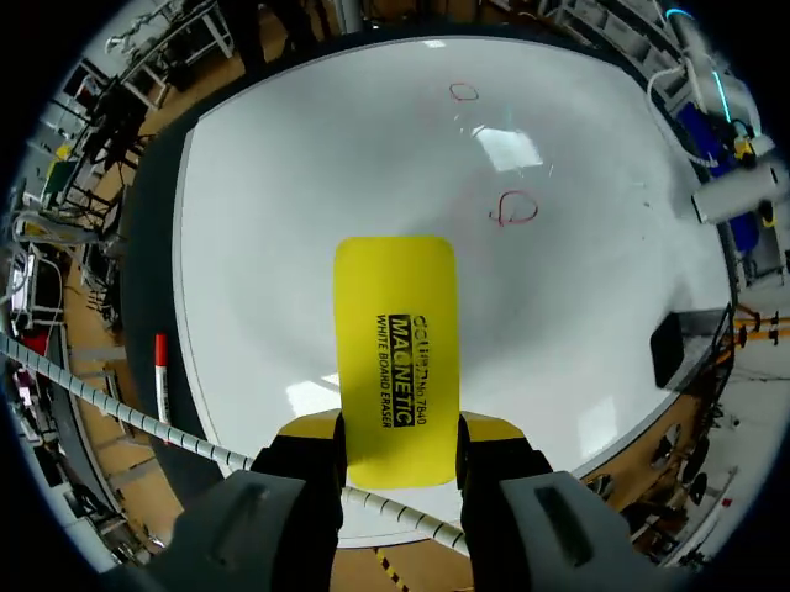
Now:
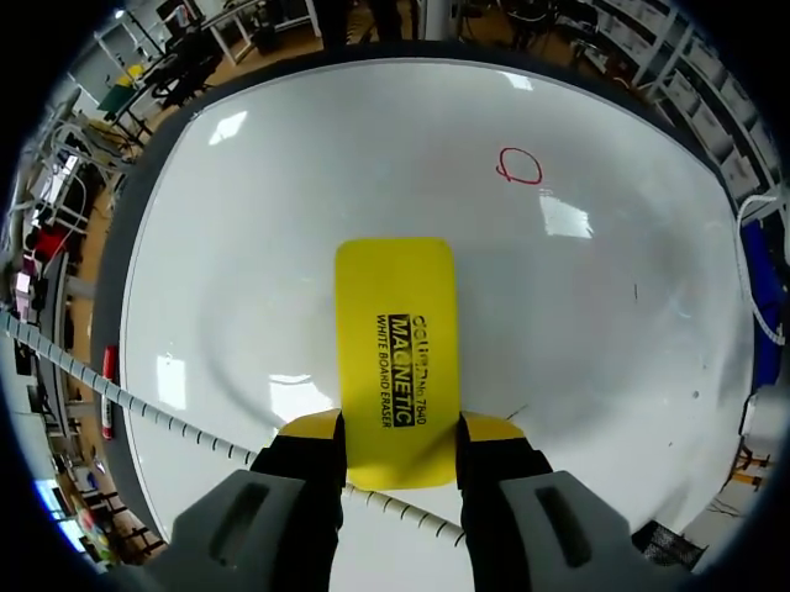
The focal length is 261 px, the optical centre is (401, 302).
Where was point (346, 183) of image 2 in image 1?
[366, 122]
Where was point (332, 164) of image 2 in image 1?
[351, 115]
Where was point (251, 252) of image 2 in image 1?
[314, 173]
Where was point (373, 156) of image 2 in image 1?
[376, 106]
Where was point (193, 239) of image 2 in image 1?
[251, 188]
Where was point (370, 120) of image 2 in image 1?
[363, 88]
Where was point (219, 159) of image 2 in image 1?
[248, 137]
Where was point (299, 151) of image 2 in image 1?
[321, 114]
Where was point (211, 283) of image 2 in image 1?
[284, 203]
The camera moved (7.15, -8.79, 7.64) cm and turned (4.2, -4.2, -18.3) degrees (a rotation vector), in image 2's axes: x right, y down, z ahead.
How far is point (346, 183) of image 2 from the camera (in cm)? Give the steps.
In image 1: (366, 122)
Lens distortion: too large to triangulate
Depth by eye ≈ 15.0 cm
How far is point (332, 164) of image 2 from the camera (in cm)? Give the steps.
In image 1: (351, 115)
Lens distortion: too large to triangulate
Depth by eye ≈ 15.4 cm
